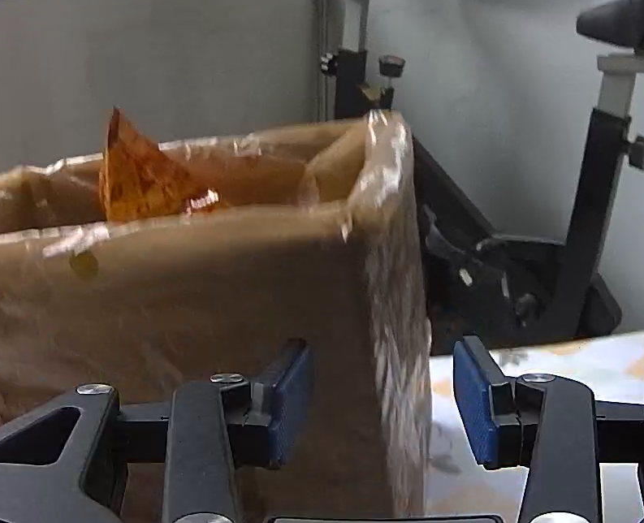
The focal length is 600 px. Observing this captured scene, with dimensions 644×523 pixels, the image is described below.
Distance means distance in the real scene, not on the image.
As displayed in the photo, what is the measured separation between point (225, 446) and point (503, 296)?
0.979 metres

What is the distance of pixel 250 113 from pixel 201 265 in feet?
4.332

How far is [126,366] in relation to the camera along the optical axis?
0.710 ft

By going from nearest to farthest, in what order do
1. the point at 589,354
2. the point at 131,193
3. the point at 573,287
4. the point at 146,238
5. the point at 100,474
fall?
the point at 100,474, the point at 146,238, the point at 131,193, the point at 589,354, the point at 573,287

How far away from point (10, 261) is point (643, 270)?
3.913 feet

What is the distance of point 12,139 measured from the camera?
3.601 ft

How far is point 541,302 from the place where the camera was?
105.6 centimetres

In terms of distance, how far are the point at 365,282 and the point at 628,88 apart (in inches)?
31.61

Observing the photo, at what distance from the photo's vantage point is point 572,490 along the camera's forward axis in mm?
64

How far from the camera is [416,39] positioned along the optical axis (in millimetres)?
1421

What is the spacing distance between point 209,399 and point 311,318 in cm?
10.5

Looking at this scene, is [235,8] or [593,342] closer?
[593,342]

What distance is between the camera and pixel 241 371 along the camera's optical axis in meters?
0.208

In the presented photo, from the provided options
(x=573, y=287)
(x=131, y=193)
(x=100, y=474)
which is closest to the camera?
(x=100, y=474)

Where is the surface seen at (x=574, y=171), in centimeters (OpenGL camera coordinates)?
(52.9, 18.4, -119.1)

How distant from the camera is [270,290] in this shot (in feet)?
0.631

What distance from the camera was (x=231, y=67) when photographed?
4.565ft

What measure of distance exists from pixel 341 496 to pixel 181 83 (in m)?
1.245

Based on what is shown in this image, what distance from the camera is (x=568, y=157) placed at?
3.928 ft

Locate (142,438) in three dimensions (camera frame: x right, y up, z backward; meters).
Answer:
(-0.028, -0.028, -0.089)

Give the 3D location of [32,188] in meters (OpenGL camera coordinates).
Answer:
(-0.227, 0.053, -0.434)

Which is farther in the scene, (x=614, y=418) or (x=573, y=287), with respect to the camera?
(x=573, y=287)

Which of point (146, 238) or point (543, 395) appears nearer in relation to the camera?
point (543, 395)
